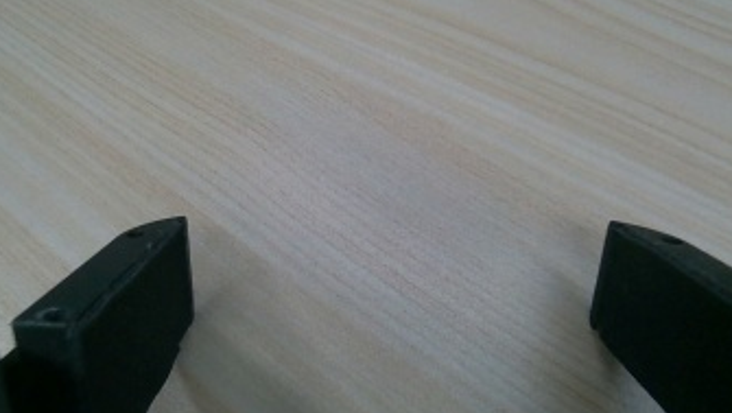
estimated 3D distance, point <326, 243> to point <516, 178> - 5.0 cm
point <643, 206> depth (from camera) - 11.8 cm
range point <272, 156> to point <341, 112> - 2.3 cm
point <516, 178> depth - 12.0 cm
